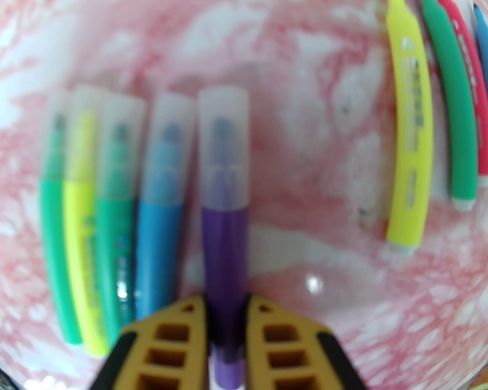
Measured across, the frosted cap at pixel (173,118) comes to 0.015 m.
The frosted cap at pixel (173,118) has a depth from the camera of 0.081 m.
